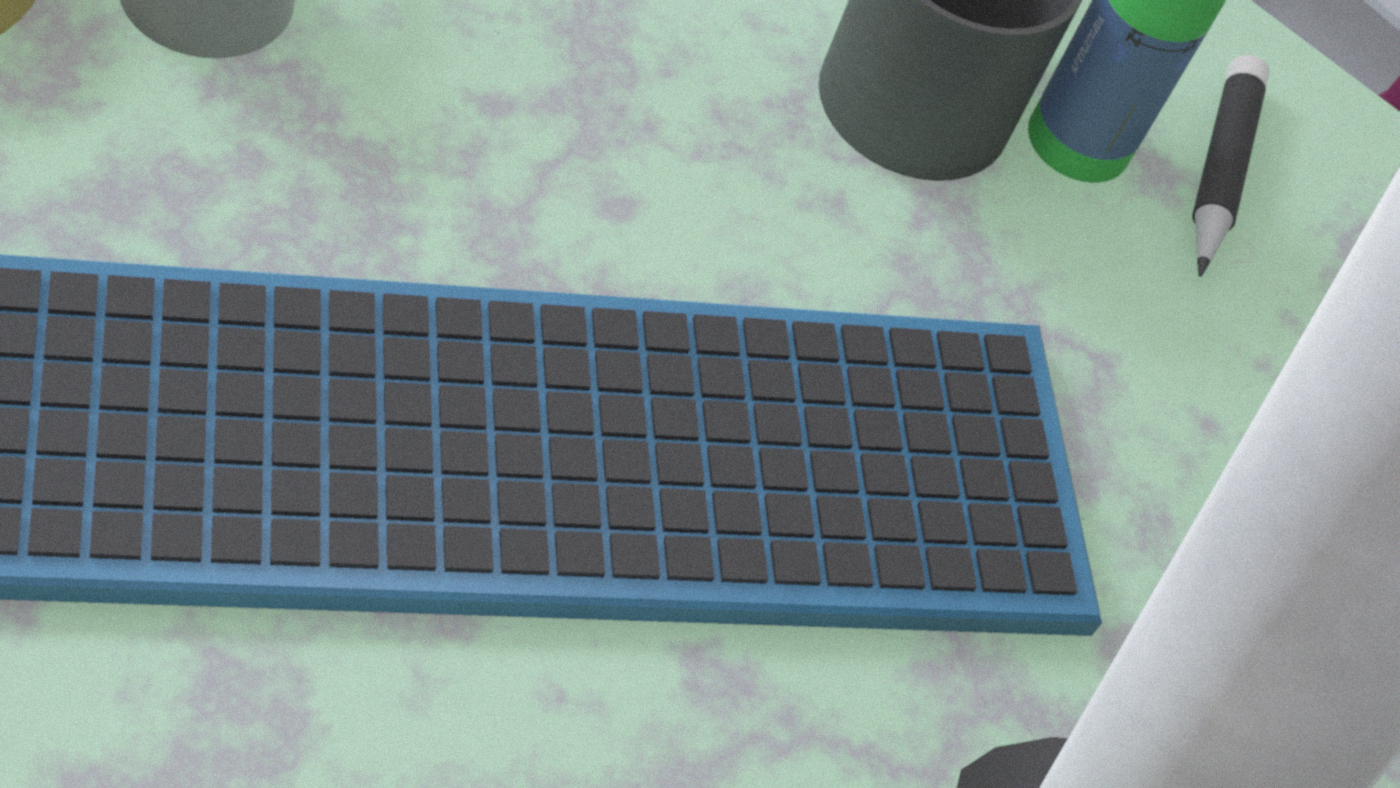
Prompt: Give the depth of the keyboard located at x=526, y=455 relative to the camera. I need it in millimeters.
Response: 795 mm

Prompt: I want to know how far pixel x=454, y=353 is from the camera. I need it in millimeters.
Response: 812 mm

Prompt: Find out if the marker located at x=1228, y=155 is farther than 400 mm from the camera
True or false?
Response: true

Prompt: Kindly provide the distance between the keyboard located at x=526, y=455 and the marker located at x=1228, y=155. I need it in millimeters.
Response: 346 mm

Prompt: I'd like the distance from the camera to pixel x=861, y=545. I need it in millimeters.
Response: 807 mm

Prompt: Distance between pixel x=861, y=545 and pixel x=936, y=421 please
I need it in millimeters.
Response: 65 mm

